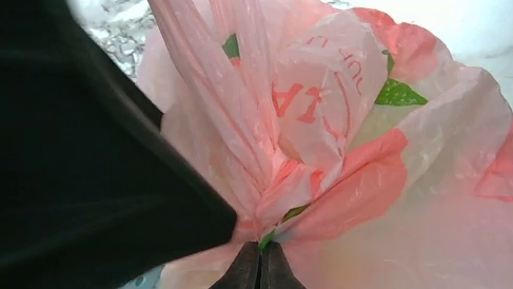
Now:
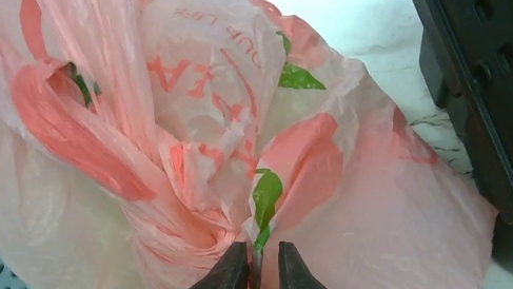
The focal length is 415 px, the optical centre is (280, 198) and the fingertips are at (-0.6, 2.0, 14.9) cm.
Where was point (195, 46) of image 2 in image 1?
[307, 69]
